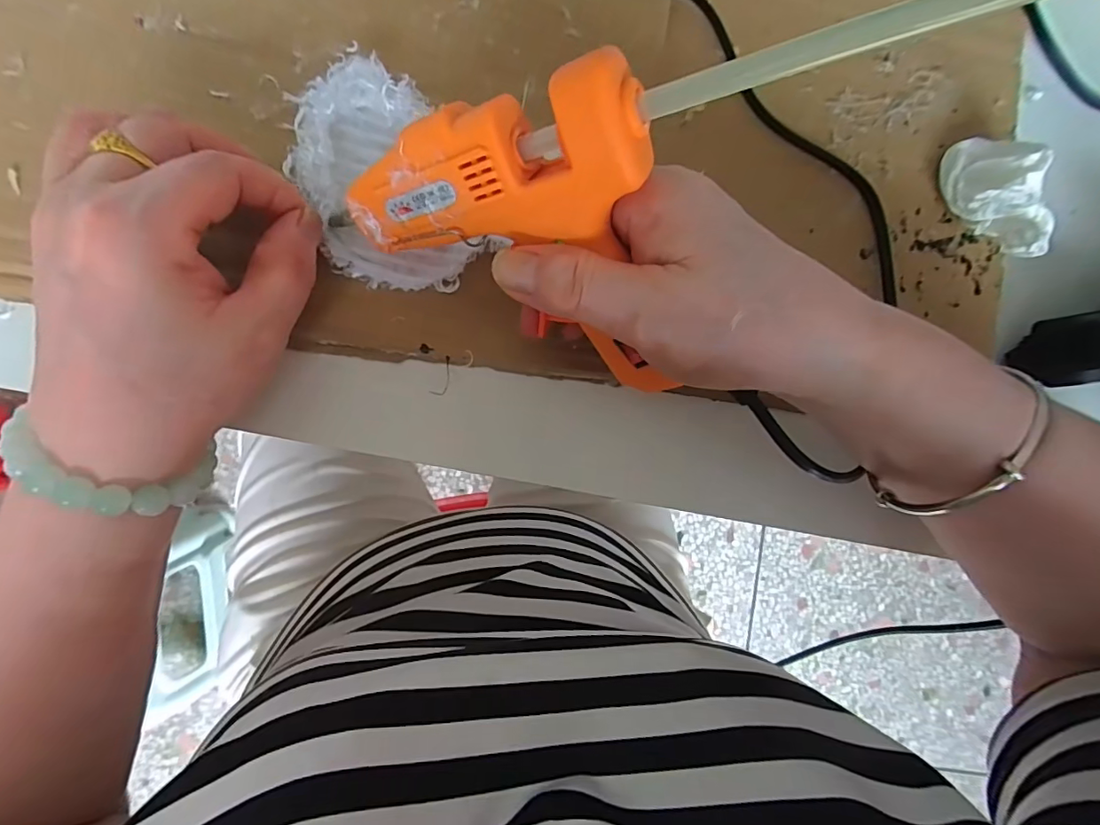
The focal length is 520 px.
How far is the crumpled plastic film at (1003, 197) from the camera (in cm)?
25.1
